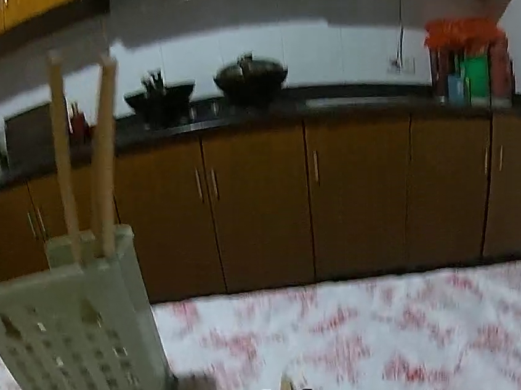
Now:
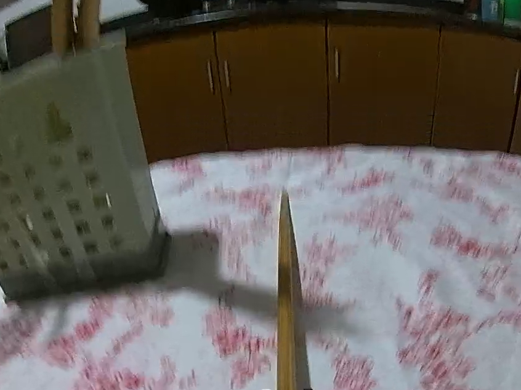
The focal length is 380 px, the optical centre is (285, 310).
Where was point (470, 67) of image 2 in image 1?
[441, 154]
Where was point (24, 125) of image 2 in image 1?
[62, 309]
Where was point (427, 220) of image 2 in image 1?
[382, 354]
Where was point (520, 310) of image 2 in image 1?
out of view
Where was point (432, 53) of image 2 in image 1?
[404, 146]
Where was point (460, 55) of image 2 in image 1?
[431, 144]
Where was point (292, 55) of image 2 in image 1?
[274, 161]
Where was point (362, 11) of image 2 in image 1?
[336, 112]
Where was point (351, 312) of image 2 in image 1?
out of view
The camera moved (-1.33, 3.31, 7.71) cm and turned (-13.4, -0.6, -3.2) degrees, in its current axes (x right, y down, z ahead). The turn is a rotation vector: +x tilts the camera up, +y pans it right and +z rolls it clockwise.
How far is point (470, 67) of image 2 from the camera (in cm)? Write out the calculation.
Same point in image 1: (441, 154)
Lens distortion: too large to triangulate
Depth ≈ 109.6 cm
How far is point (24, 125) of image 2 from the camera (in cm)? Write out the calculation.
Same point in image 1: (62, 309)
Lens distortion: too large to triangulate
Depth ≈ 14.0 cm
